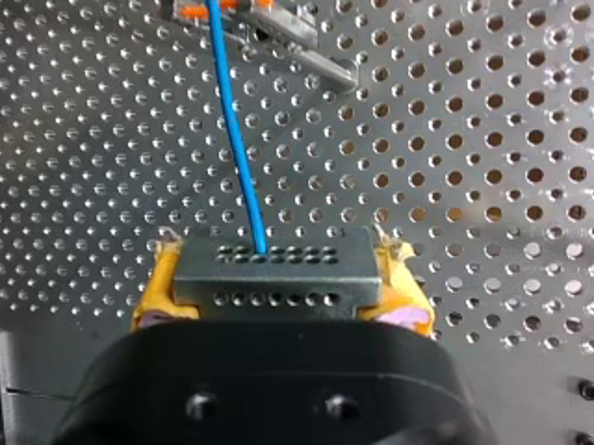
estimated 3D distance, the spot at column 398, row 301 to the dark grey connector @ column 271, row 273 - 1.0 in
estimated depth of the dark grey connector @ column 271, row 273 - 4.4 in
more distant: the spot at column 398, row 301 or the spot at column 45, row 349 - the spot at column 45, row 349
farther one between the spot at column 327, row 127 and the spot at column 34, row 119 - the spot at column 34, row 119
